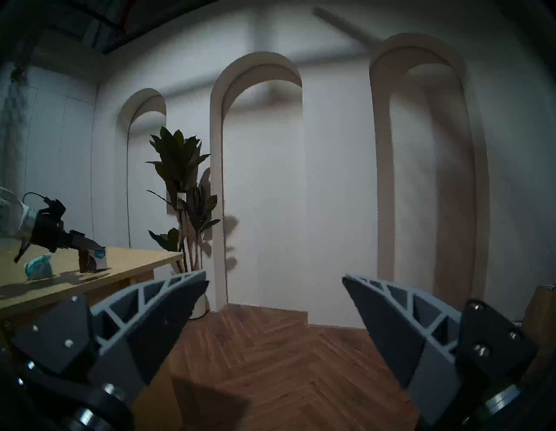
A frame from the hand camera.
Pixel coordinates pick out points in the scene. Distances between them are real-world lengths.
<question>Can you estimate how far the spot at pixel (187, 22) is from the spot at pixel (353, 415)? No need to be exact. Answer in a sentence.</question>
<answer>The 3D distance between the spot at pixel (353, 415) and the spot at pixel (187, 22) comes to 327 cm.</answer>
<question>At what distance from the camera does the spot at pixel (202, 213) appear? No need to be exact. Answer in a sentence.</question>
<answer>The camera sees the spot at pixel (202, 213) at a depth of 174 cm.</answer>
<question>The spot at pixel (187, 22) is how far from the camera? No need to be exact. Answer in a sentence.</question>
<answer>The spot at pixel (187, 22) is at a depth of 179 cm.</answer>
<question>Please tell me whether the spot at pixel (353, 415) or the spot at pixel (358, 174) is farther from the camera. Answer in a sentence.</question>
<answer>Seen from the camera, of the spot at pixel (353, 415) and the spot at pixel (358, 174) the further one is the spot at pixel (358, 174).</answer>
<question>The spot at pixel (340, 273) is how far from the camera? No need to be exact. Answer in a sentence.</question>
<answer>Along the camera's viewing axis, the spot at pixel (340, 273) is 149 cm out.</answer>
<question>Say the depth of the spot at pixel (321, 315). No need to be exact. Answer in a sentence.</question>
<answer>Looking through the camera, the spot at pixel (321, 315) is about 154 cm away.</answer>
